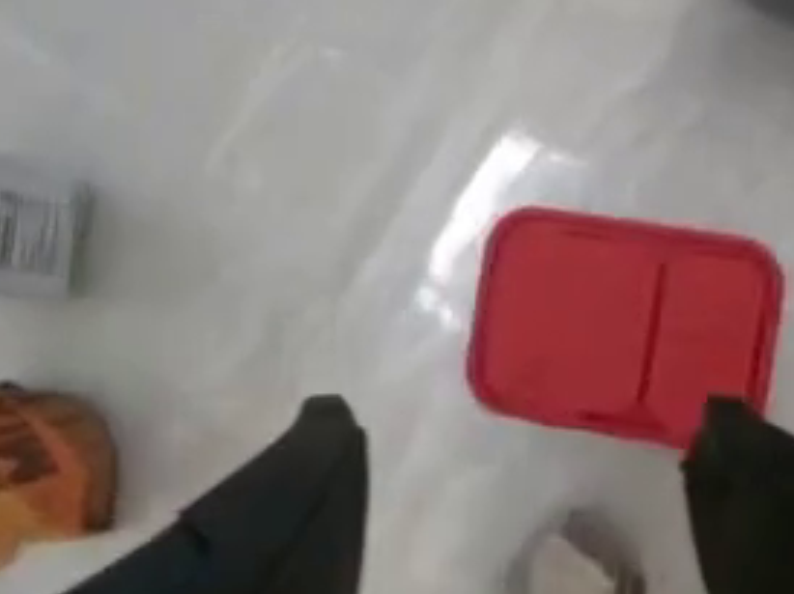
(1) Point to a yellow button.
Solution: not in frame
(2) Give the pixel coordinates of the red container.
Solution: (624, 320)
